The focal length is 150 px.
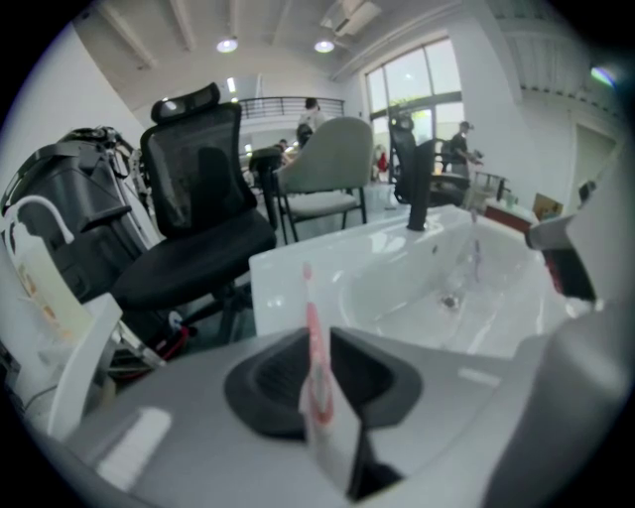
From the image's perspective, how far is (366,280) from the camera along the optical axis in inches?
8.80

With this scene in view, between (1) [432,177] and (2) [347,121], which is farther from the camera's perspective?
(2) [347,121]

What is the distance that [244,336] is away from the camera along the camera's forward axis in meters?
0.604

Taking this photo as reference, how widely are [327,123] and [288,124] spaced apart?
18.948 ft

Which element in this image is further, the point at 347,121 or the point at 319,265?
the point at 347,121

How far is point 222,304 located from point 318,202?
0.705 m

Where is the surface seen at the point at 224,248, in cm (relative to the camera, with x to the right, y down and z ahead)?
(-26.4, -1.9, 37.7)

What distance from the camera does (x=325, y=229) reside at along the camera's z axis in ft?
6.437

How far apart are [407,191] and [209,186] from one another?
1.303m

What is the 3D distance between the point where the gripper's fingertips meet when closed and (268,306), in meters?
0.091

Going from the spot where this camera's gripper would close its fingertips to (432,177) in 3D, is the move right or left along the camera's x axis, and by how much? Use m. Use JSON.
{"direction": "right", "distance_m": 0.215}

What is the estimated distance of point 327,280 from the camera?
0.206 meters

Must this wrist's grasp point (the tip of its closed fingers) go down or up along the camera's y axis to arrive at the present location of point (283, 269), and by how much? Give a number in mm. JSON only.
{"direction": "up", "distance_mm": 31}

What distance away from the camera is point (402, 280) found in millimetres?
257

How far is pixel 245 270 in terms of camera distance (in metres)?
0.342

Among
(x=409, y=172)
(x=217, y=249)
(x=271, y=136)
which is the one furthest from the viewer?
(x=271, y=136)

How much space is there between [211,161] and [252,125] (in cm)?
544.4

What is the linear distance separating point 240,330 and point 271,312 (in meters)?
0.636

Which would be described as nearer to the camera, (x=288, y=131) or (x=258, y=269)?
(x=258, y=269)

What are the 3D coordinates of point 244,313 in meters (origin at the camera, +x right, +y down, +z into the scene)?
(-0.389, 0.301, 0.703)

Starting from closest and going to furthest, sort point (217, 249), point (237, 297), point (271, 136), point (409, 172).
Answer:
point (217, 249), point (237, 297), point (409, 172), point (271, 136)

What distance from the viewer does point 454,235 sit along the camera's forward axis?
1.007 ft

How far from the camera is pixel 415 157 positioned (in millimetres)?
237

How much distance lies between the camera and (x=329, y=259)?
24.4 centimetres

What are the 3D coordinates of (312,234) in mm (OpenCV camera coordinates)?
(-96, -262, 1891)

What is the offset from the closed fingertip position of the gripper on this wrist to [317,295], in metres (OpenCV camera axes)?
(-0.011, -0.003, 0.074)

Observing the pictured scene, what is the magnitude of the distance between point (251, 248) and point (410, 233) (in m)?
0.367
